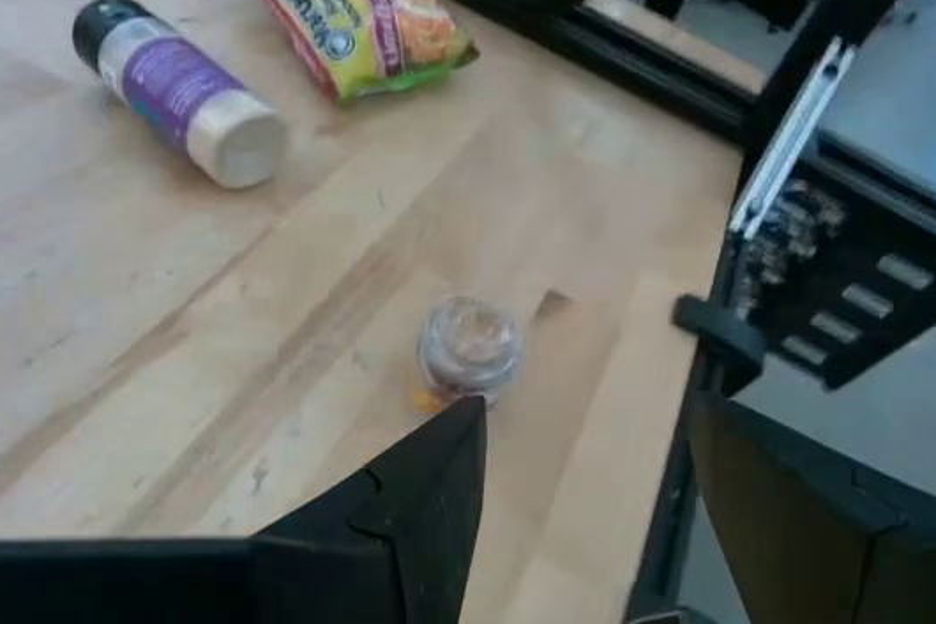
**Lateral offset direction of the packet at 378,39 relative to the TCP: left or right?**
left

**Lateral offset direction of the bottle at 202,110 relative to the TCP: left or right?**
left

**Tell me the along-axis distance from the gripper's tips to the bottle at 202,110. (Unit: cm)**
19 centimetres

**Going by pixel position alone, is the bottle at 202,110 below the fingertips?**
no

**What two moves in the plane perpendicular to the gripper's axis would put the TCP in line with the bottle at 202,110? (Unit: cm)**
left 17 centimetres, up 5 centimetres

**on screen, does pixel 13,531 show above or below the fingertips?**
below

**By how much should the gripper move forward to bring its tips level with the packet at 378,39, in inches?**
12 inches

